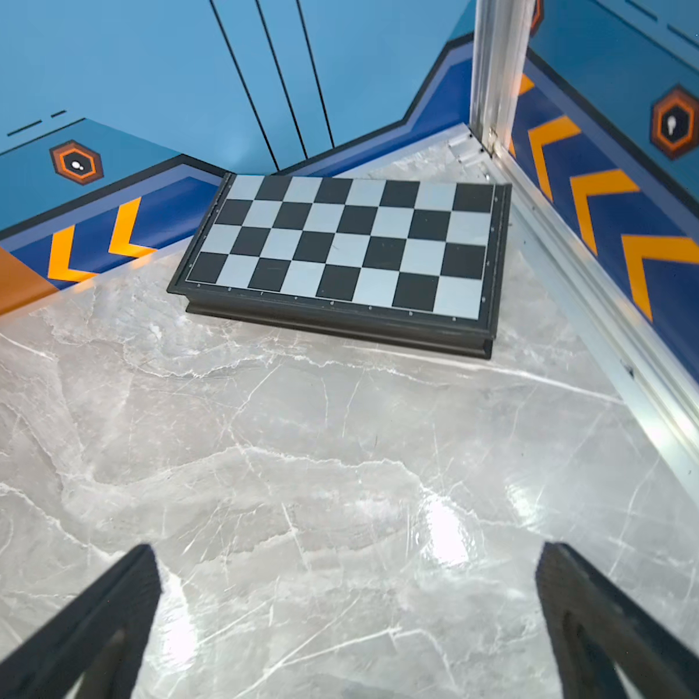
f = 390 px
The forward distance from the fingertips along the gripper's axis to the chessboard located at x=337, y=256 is 12 in.
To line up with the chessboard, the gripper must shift left.
